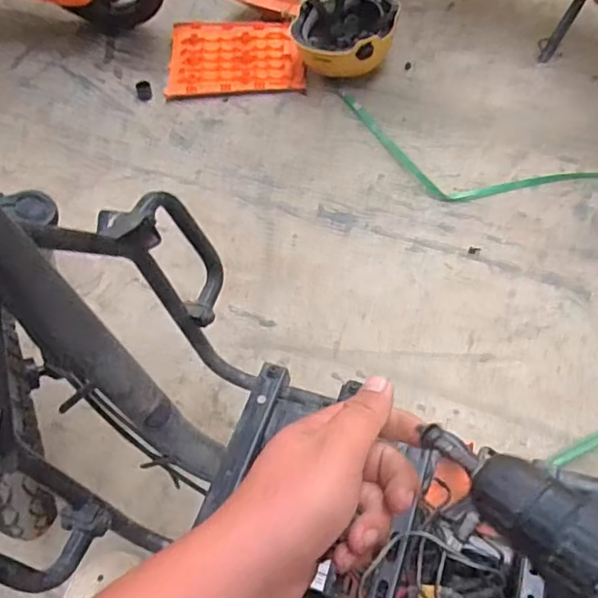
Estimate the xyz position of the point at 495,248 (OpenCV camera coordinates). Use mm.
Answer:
(371, -95, 1109)

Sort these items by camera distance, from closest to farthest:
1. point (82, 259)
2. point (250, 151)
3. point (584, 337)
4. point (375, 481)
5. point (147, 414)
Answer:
point (375, 481)
point (147, 414)
point (584, 337)
point (82, 259)
point (250, 151)

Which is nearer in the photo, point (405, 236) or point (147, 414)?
point (147, 414)

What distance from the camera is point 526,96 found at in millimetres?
1364

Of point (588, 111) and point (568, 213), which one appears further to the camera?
point (588, 111)

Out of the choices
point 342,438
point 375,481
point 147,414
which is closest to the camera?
point 342,438

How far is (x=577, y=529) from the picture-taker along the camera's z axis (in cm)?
24.5

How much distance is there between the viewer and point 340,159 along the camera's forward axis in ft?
4.07

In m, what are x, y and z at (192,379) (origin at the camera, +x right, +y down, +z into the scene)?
(-0.176, 0.133, 0.967)

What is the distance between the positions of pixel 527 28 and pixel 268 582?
1.62 metres

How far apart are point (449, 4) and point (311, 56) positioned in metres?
0.52

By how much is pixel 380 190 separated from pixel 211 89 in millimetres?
488

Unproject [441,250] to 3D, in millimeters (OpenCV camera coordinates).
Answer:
(270, -92, 1107)

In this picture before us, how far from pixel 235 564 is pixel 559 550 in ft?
0.46

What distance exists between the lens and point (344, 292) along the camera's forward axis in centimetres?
106.1

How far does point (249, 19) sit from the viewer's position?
1.55m

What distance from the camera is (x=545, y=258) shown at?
1.10 meters

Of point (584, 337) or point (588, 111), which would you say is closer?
point (584, 337)

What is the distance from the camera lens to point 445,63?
4.710 feet

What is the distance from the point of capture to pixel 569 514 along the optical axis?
0.25 m

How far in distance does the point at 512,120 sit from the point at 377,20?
37.5cm

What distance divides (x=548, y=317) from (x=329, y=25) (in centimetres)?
83.1

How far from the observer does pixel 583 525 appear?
246 mm
